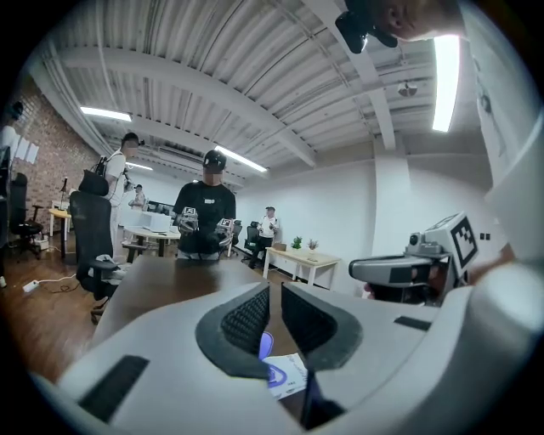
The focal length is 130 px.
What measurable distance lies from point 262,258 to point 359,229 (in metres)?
2.53

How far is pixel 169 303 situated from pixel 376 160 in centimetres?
281.0

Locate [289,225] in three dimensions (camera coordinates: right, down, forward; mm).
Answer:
(397, 196, 3199)

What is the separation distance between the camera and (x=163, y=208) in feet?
15.37

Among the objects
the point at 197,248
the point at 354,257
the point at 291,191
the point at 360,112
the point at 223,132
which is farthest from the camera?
the point at 291,191

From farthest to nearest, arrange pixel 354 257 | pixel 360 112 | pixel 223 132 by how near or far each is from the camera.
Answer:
pixel 223 132, pixel 354 257, pixel 360 112

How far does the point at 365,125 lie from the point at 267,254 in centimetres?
279.0

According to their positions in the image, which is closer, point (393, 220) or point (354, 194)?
point (393, 220)

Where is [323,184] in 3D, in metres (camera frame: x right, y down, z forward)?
(1.087, -0.725, 2.649)

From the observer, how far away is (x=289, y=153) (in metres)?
2.98

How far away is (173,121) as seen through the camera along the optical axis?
2.00 m

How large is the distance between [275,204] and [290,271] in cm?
188.1

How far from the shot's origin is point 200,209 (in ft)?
2.96

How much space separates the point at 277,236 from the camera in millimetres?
3439

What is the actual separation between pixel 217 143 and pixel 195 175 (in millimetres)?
2877

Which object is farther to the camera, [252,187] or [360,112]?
[252,187]

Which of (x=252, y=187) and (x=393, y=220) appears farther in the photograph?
(x=252, y=187)

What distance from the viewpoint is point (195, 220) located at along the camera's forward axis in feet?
2.31

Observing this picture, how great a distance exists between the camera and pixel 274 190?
3.81m

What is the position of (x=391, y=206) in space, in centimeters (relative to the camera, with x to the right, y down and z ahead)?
(173.6, -17.5, 149.3)

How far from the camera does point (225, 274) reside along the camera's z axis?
2.483ft

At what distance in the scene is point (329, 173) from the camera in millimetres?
2565

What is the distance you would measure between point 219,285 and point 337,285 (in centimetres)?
230.1
